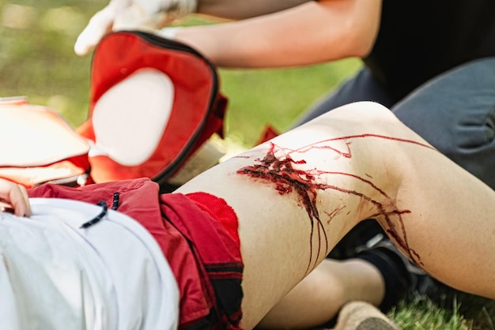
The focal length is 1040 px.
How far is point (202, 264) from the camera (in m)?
1.307
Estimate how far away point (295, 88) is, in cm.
266.7
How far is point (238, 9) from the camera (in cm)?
211.4
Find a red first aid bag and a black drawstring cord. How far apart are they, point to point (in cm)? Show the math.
Red first aid bag: at (149, 107), depth ≈ 181.8 cm
Black drawstring cord: at (103, 211), depth ≈ 132.1 cm
Difference across the image ≈ 16.0 cm
Depth difference = 181.8 - 132.1 = 49.7 cm
Total distance = √(difference across the image² + depth difference²) = √(16.0² + 49.7²) = 52.2 cm
